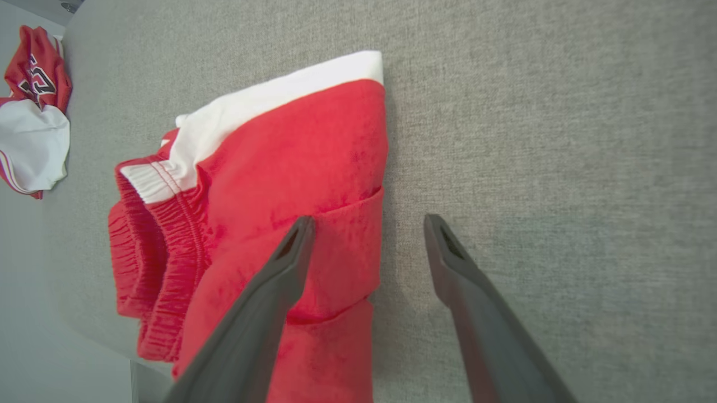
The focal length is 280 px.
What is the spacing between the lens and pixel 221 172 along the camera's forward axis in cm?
14.7

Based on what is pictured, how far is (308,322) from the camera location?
0.362 ft

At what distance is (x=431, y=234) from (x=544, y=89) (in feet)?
0.249

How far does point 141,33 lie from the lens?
0.252 m

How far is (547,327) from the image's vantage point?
0.110 metres

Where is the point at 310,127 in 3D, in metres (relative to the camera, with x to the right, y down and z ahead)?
(-0.022, -0.033, 0.126)

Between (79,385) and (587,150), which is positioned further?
(79,385)

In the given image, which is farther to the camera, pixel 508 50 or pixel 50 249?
pixel 50 249

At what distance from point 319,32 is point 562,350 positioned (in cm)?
19.5

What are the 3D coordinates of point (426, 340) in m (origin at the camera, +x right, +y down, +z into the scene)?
(0.033, 0.067, 0.131)

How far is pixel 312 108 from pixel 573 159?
10.9cm

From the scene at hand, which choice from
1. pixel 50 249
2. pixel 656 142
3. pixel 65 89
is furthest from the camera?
pixel 50 249

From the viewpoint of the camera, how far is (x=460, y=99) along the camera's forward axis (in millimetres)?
123

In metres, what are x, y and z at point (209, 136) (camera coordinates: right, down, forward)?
(-0.081, -0.035, 0.149)

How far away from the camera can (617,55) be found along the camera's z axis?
9.9cm

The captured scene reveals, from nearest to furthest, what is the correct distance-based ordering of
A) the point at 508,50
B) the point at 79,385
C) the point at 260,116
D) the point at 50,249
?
1. the point at 508,50
2. the point at 260,116
3. the point at 50,249
4. the point at 79,385

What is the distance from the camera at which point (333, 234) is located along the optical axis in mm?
116

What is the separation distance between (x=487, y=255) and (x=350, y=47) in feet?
0.410

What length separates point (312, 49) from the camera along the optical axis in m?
0.159

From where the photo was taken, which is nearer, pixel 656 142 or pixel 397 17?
pixel 656 142

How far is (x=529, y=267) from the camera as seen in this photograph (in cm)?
11.2

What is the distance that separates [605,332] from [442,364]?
0.219 ft

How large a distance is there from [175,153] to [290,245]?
0.108 metres
